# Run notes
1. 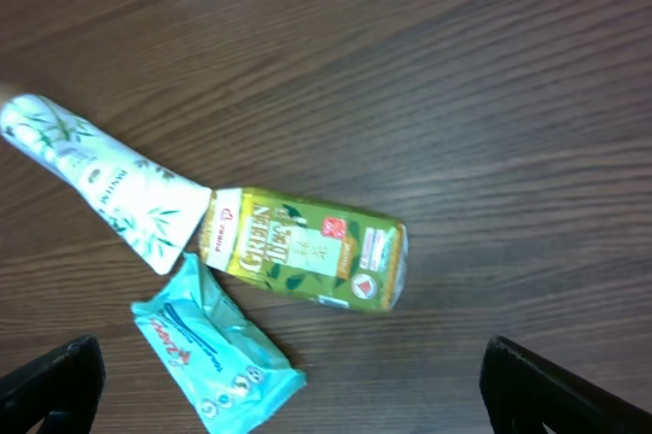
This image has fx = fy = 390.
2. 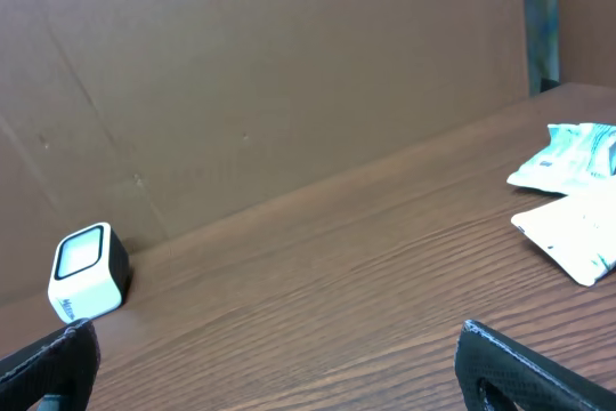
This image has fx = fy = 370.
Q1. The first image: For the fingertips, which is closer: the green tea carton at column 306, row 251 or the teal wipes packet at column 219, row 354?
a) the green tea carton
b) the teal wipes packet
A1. a

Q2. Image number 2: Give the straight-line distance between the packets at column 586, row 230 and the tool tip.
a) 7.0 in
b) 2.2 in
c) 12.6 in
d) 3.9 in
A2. c

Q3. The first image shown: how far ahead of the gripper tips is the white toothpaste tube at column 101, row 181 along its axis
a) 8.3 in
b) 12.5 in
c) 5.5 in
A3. a

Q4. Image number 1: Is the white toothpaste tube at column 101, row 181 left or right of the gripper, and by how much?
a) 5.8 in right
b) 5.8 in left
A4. b

